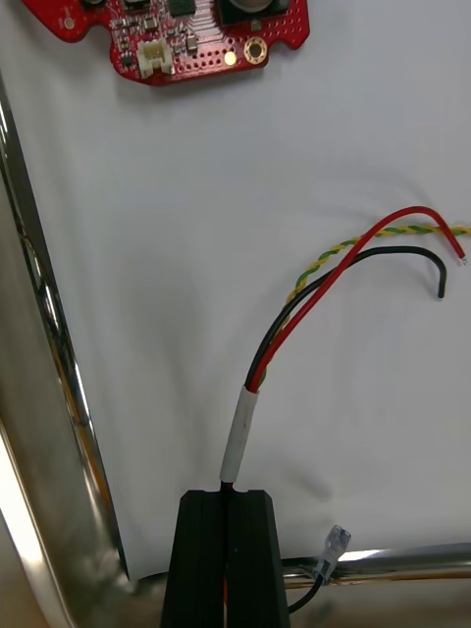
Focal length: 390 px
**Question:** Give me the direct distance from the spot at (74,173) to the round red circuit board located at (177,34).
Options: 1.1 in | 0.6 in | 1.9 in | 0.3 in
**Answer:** 1.9 in

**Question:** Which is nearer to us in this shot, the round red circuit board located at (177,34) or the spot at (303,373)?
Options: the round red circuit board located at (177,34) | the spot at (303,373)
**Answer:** the round red circuit board located at (177,34)

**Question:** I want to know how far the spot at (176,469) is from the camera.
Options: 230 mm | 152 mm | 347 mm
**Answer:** 152 mm

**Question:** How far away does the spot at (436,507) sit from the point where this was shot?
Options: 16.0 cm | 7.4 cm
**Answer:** 16.0 cm

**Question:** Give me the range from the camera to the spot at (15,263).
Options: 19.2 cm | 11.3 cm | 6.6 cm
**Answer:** 11.3 cm

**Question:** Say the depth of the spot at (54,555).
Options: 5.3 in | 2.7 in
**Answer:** 5.3 in

